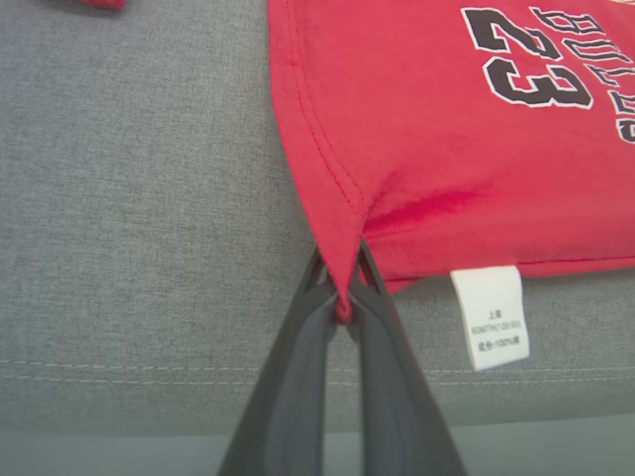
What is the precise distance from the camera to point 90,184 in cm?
15.1

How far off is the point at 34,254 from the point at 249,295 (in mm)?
95

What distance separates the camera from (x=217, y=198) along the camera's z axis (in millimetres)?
158

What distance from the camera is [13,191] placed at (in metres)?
0.146

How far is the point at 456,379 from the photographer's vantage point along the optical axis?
16.4cm

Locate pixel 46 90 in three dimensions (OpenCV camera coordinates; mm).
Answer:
(-137, -74, 160)

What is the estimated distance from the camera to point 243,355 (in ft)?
0.494

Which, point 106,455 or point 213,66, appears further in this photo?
point 213,66

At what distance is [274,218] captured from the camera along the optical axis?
0.160 m

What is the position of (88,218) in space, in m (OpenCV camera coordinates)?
(-0.103, -0.009, 0.148)

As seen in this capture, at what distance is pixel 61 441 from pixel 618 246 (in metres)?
0.276

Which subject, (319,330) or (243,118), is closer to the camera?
(319,330)

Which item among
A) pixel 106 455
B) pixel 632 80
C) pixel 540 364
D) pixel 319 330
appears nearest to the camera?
pixel 319 330

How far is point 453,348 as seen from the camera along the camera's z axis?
16.4 cm

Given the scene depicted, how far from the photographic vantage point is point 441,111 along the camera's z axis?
183 mm

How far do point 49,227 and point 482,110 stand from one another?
237 mm

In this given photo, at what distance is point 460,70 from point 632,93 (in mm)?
146

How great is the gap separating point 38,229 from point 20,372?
62 mm

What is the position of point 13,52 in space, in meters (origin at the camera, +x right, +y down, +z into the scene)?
(-0.161, -0.098, 0.165)

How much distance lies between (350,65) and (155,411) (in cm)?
20.7

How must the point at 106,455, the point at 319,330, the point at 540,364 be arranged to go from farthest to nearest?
the point at 540,364 > the point at 106,455 > the point at 319,330

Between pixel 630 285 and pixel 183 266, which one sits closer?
pixel 183 266

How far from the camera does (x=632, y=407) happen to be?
185 mm
